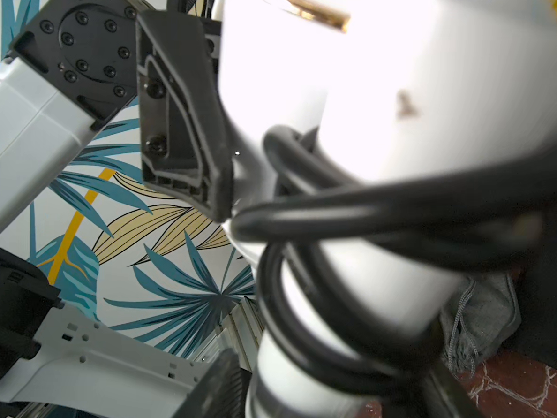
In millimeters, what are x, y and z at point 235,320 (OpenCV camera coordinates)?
(-87, 222, 728)

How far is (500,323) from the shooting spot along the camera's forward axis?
0.303 m

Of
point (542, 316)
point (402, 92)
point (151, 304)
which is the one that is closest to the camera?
point (402, 92)

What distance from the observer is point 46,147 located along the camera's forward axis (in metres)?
0.219

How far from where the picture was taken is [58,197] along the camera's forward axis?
1.896 feet

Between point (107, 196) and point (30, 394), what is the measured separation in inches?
13.82

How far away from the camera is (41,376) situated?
0.989 feet

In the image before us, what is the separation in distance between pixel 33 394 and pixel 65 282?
361 millimetres

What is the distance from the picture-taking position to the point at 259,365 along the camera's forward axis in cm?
8.2

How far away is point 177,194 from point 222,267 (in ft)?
2.008

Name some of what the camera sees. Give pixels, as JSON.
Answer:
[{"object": "black cord", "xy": [369, 207]}]

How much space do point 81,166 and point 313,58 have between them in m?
0.607

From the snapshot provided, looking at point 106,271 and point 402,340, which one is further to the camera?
point 106,271

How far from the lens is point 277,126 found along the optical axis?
74mm

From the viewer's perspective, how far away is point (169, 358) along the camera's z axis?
376 mm

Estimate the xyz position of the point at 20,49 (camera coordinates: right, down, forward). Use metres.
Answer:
(-0.141, -0.084, 0.192)

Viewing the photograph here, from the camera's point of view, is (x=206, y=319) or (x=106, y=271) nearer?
(x=106, y=271)

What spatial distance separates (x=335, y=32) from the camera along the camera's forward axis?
0.057 meters
